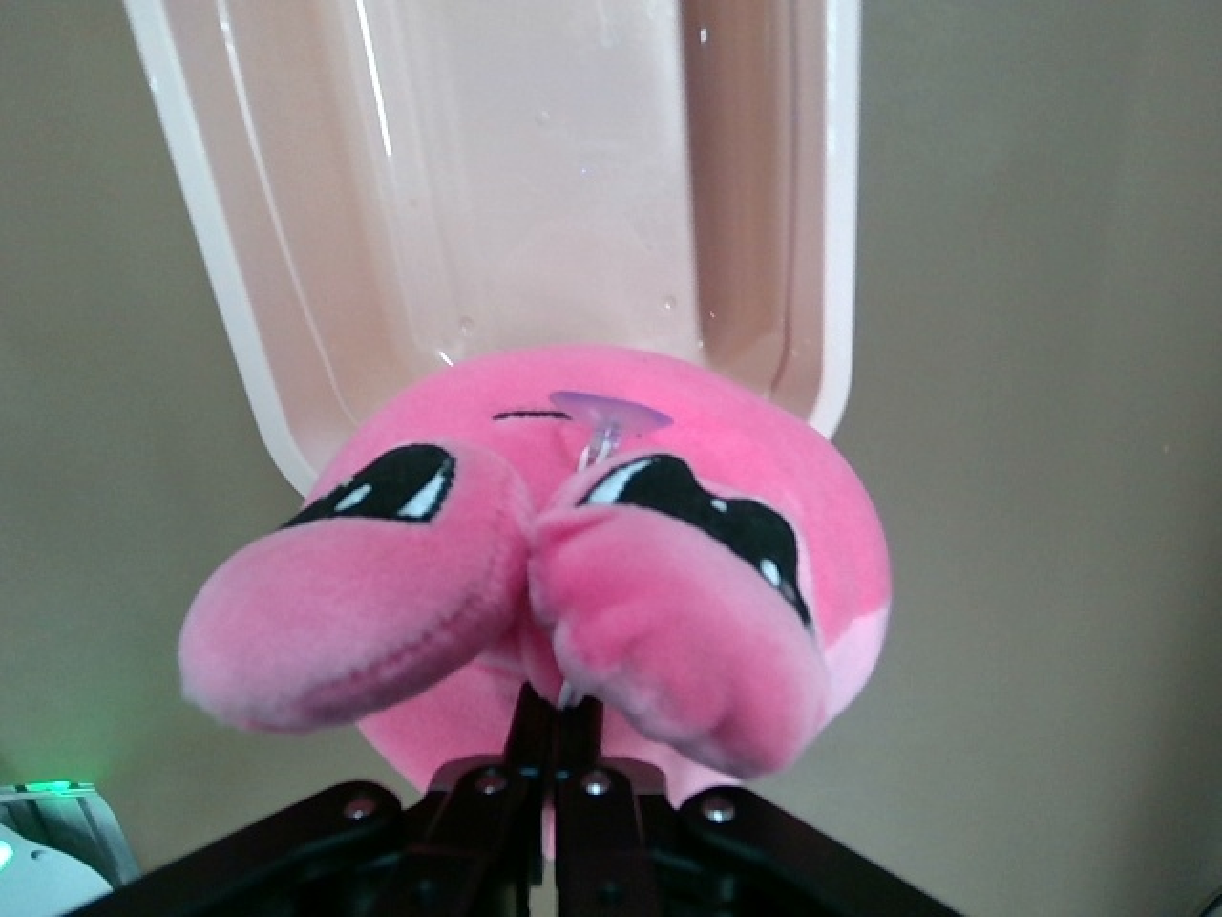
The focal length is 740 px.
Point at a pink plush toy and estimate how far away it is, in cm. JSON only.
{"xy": [690, 574], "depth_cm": 12.9}
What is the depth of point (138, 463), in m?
0.449
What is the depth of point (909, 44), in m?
0.371
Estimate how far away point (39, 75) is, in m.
0.367
